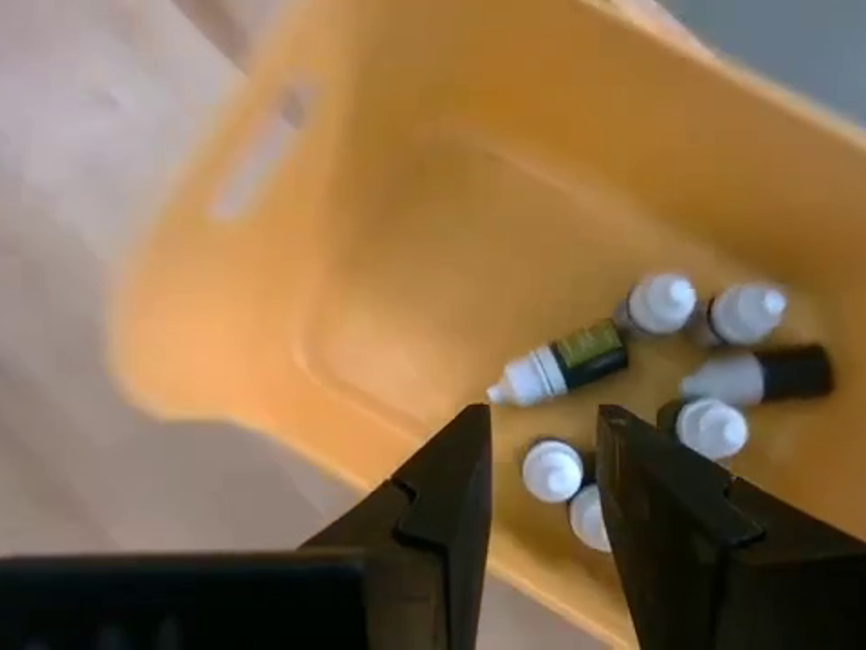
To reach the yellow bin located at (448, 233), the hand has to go left.
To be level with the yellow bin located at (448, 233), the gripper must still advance 11.9 cm.
